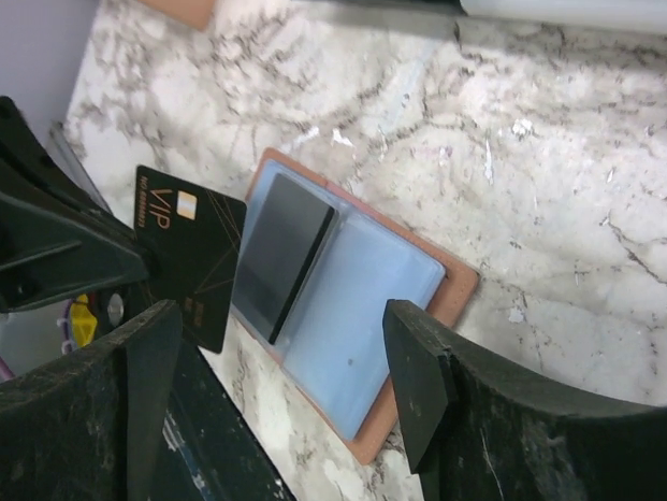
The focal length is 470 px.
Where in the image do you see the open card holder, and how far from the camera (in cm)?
(362, 314), 22.0 cm

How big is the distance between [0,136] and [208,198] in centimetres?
11.6

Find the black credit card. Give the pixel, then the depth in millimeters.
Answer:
[190, 254], 207 millimeters

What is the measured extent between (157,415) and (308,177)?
0.568 feet

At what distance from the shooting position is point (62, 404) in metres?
0.072

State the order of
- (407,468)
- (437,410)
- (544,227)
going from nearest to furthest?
1. (437,410)
2. (544,227)
3. (407,468)

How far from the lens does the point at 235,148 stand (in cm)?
32.2

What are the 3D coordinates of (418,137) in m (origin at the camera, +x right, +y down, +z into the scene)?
(0.039, -0.053, 0.222)

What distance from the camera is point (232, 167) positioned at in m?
0.322

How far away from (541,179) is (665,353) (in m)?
0.071

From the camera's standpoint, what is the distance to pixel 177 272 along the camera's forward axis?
213 millimetres

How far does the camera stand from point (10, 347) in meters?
0.527

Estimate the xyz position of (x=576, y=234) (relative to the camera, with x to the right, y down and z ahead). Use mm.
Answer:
(87, -6, 172)

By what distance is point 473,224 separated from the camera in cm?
19.8

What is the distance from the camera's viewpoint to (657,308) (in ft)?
0.504

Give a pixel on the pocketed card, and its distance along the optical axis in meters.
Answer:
(280, 254), 0.263 meters

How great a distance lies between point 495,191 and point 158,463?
311 millimetres

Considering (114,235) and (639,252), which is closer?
(639,252)

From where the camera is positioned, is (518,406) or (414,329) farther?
(414,329)

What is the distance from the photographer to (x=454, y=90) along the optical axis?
0.211 metres
